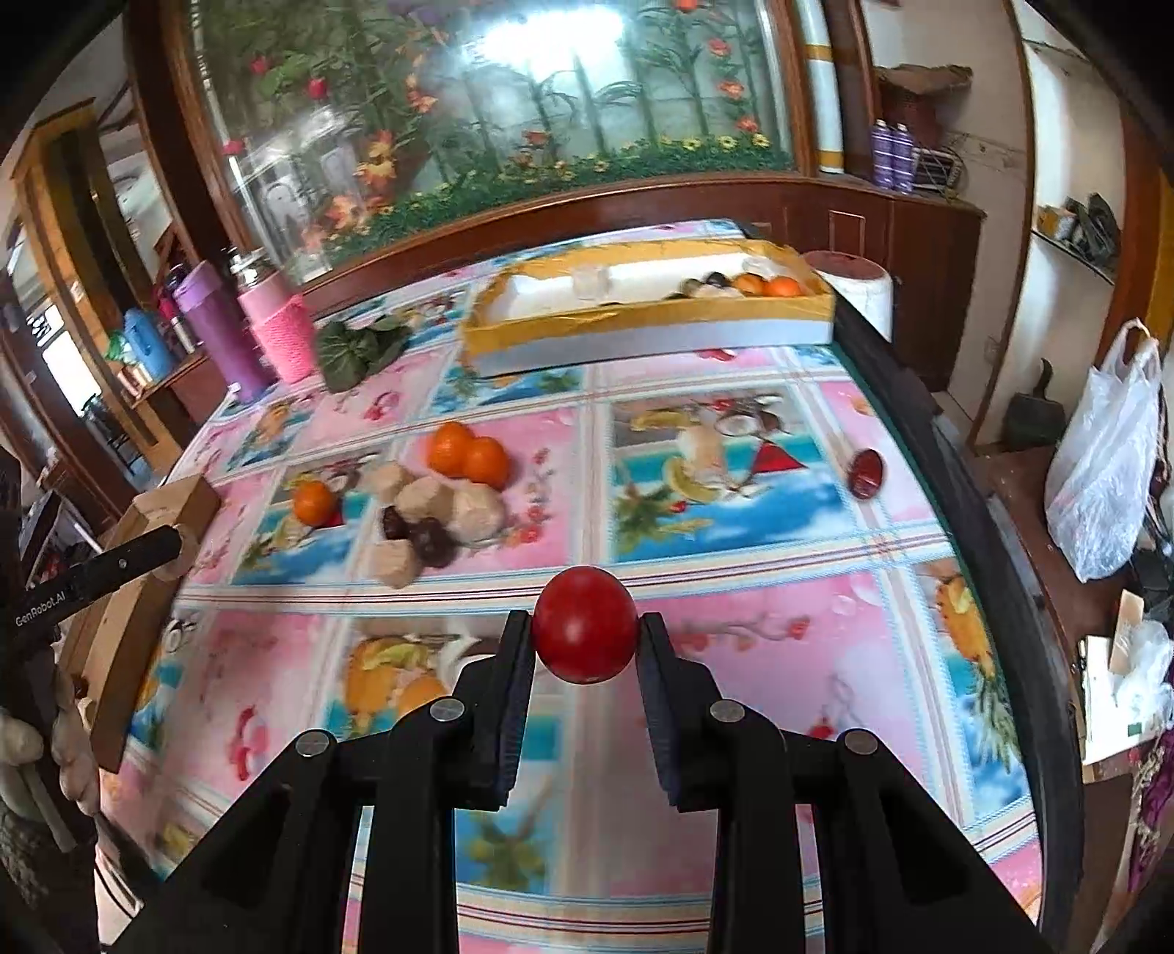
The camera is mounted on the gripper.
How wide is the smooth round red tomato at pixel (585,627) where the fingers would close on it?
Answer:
28mm
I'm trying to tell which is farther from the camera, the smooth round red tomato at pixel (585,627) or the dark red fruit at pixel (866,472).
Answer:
The dark red fruit
